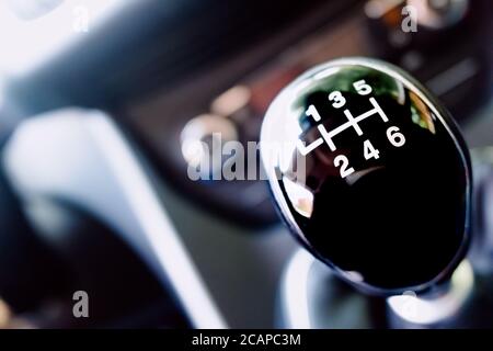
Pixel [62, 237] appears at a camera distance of 0.413 m.
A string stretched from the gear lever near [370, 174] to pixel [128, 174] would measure 0.098 m.
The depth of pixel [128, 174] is 0.400 m.
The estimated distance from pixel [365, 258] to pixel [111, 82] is 0.115 m.
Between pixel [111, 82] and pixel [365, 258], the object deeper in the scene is pixel [111, 82].
